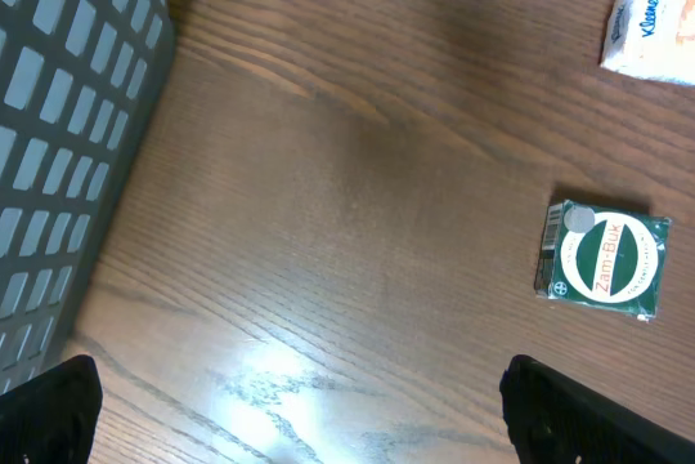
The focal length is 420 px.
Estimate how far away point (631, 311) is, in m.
0.253
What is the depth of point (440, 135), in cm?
29.6
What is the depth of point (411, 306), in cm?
29.3
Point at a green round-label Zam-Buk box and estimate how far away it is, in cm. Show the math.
Location: (604, 244)
Edge pixels: (594, 306), (611, 210)
Span in the image = sqrt((611 - 594)^2 + (306 - 210)^2) = 97 px
Real span: about 6.1 cm
Distance = focal length * real span / span in the image = 420 * 6.1 / 97 = 26.4 cm
